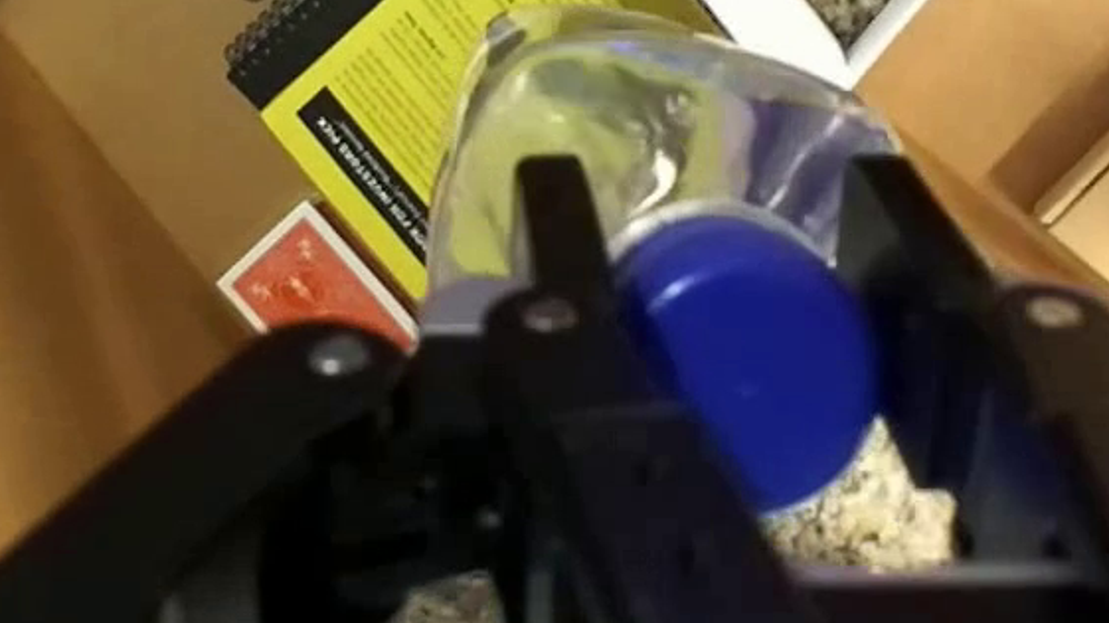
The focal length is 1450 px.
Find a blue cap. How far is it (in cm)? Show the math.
Position in the image: (742, 313)
Edge pixels: (668, 224), (849, 460)
Span in pixels = sqrt((849 - 668)**2 + (460 - 224)**2) = 297 px
Physical span ~ 3.1 cm
Distance = focal length * physical span / span in pixels = 1450 * 3.1 / 297 = 15.1 cm
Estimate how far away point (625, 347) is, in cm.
12.4
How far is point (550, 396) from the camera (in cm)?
11.6
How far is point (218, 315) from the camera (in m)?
0.710
